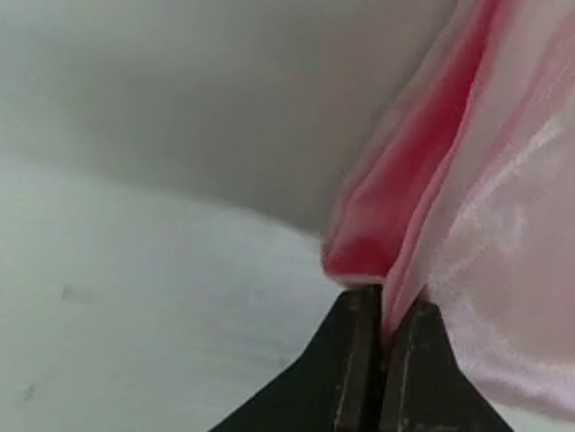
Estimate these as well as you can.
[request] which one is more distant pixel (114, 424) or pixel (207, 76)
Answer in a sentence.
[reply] Pixel (114, 424), it's more distant.
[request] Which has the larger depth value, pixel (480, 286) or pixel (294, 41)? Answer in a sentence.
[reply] Pixel (480, 286) is further away.
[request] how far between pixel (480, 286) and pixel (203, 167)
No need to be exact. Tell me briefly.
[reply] Estimated: 6 cm.
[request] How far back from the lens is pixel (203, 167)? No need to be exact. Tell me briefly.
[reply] About 15 cm.
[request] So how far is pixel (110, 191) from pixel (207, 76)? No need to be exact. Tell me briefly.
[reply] 3 cm or so.
